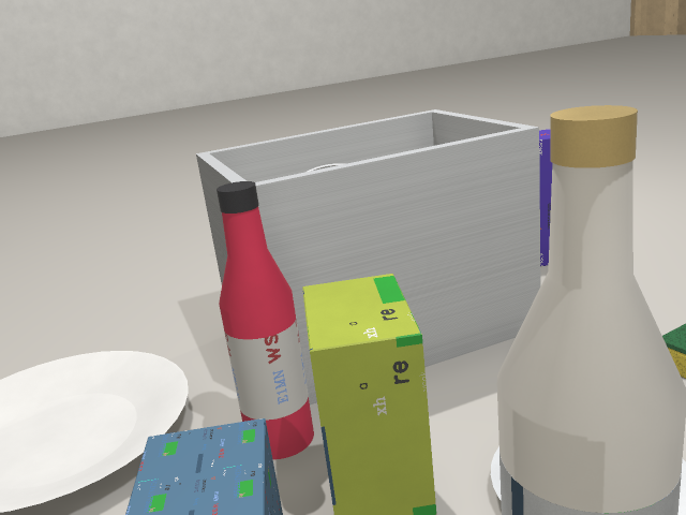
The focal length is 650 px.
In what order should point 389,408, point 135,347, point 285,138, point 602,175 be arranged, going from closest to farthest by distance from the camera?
point 602,175 < point 389,408 < point 285,138 < point 135,347

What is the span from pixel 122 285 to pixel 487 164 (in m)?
0.61

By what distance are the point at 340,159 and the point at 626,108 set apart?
541 millimetres

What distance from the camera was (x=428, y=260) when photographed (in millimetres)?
628

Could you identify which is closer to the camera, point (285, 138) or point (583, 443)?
point (583, 443)

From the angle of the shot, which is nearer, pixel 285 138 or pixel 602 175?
pixel 602 175

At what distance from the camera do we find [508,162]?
0.63 metres

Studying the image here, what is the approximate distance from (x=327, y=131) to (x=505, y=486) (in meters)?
0.53

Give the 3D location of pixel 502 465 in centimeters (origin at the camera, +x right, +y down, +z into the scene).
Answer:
(7.2, 9.3, 29.4)

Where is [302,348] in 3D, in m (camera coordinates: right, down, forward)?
(-0.037, 0.084, 0.603)

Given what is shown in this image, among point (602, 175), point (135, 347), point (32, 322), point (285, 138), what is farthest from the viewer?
point (32, 322)

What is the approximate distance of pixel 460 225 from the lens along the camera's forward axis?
2.069 feet

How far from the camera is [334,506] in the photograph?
414 millimetres

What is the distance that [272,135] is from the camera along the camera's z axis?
210.0cm

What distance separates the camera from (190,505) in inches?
15.12

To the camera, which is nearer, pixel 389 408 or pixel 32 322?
pixel 389 408

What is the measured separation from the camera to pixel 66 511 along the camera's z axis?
1.712 ft

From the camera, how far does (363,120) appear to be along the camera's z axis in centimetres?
217.1

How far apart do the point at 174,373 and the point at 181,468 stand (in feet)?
0.84

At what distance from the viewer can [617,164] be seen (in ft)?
0.76

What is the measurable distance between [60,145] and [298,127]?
945 millimetres

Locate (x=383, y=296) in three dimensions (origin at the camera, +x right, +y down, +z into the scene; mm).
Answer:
(27, 26, 432)
